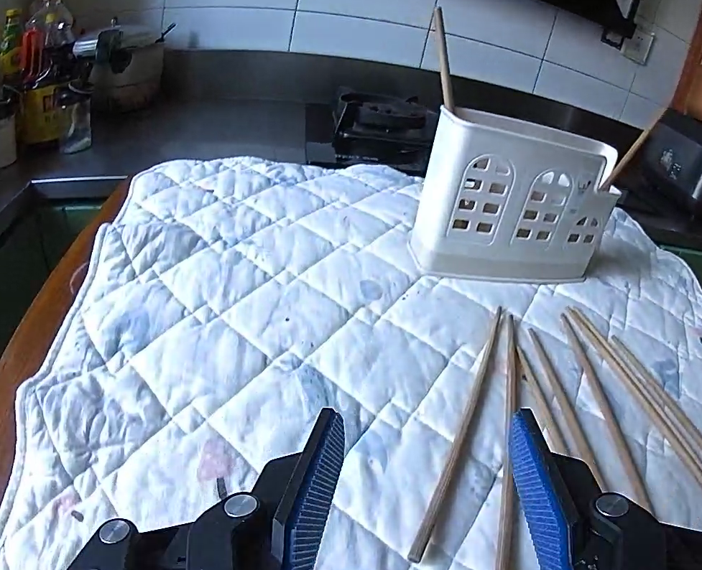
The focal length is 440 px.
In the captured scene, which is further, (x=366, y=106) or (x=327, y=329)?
(x=366, y=106)

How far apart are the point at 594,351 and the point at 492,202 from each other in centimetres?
15.7

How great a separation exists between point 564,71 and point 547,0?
242mm

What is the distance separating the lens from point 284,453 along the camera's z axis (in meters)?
0.231

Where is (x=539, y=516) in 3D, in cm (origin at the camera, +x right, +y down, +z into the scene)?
(3.8, 4.9, 7.7)

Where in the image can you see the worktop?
(26, 361)

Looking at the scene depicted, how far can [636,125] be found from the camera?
1140 millimetres

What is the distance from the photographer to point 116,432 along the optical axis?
223mm

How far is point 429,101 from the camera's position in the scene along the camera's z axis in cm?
105.2

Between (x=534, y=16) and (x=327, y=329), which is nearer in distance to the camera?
(x=327, y=329)

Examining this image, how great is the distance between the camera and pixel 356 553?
18.5 centimetres

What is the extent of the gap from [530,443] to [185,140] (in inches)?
29.43

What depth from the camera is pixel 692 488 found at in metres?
0.215

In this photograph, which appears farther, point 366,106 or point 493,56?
point 493,56

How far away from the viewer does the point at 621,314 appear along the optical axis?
39.0 centimetres

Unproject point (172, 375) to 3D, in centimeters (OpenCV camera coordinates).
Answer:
(-11.8, 5.6, 26.7)

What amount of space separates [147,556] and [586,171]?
40.4 cm

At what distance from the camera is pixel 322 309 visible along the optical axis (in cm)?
33.9
